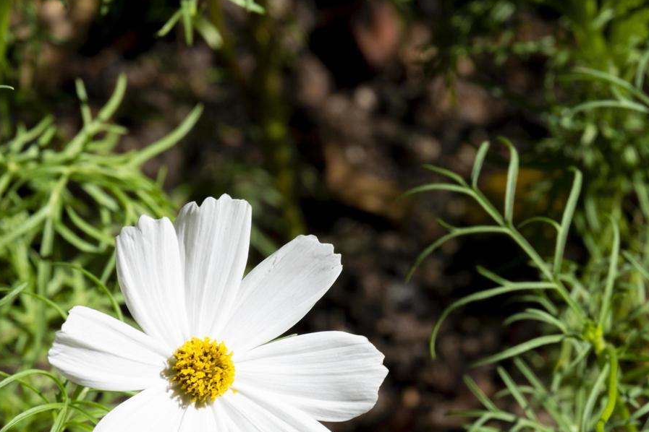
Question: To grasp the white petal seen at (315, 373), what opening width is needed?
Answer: From the image, the width of the white petal seen at (315, 373) is estimated at 0.8 inches.

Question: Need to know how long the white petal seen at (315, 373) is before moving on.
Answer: A ruler laid along the white petal seen at (315, 373) would read about 1.4 inches.

